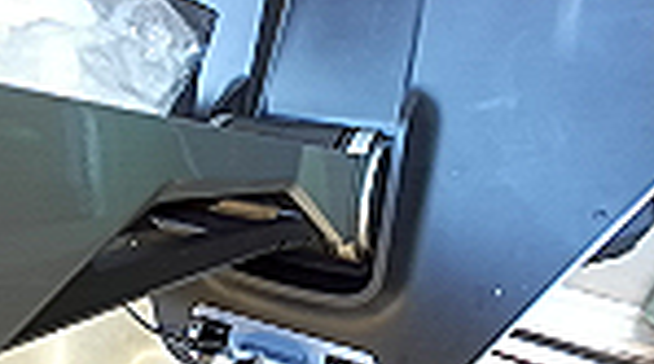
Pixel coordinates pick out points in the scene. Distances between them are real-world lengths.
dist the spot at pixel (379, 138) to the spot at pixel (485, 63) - 129 millimetres.
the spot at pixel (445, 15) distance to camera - 390 millimetres.
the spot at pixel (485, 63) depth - 371 millimetres.
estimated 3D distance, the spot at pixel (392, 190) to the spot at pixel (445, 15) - 183 millimetres.
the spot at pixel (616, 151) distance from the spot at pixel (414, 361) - 260 millimetres.
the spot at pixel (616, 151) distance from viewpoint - 333 millimetres.
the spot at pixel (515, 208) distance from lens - 353 millimetres.
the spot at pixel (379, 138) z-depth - 345 millimetres.
